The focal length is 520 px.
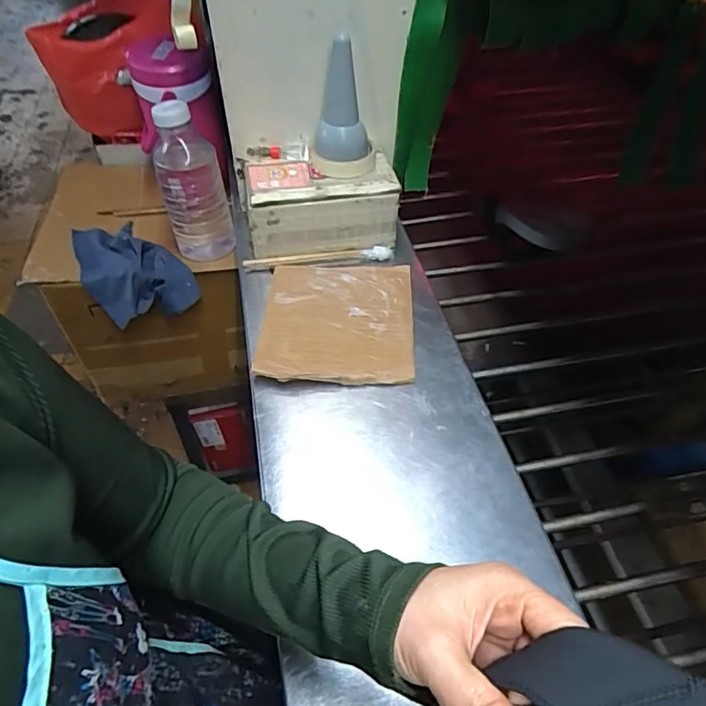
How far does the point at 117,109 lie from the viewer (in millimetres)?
921

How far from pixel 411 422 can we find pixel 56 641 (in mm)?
368

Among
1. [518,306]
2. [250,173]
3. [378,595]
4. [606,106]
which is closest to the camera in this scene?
[378,595]

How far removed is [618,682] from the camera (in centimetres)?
19.3

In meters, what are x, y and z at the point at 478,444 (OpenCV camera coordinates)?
(0.123, 0.090, 0.512)

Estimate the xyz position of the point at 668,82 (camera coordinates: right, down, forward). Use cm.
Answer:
(55.8, -47.8, 92.7)

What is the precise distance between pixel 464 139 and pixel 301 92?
0.45m

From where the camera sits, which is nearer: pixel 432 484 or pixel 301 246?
pixel 432 484

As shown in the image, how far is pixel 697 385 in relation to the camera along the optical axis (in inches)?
36.22

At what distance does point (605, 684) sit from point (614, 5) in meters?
0.68

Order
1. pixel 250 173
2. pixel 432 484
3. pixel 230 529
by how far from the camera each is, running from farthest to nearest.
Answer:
pixel 250 173
pixel 432 484
pixel 230 529

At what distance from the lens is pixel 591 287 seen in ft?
2.43

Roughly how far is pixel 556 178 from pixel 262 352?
69.2 centimetres

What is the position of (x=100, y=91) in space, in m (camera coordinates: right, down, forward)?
(-0.430, -0.446, 0.895)

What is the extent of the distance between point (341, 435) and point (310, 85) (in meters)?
0.43

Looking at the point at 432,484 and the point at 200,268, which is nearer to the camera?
the point at 432,484

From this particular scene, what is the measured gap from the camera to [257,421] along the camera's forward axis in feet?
1.72

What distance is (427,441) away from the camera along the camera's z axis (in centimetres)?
51.8

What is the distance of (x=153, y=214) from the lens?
0.90 metres

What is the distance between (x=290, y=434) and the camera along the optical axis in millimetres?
514

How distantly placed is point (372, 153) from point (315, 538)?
533 millimetres

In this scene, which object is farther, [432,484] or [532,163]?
[532,163]

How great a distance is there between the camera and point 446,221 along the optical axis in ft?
2.81
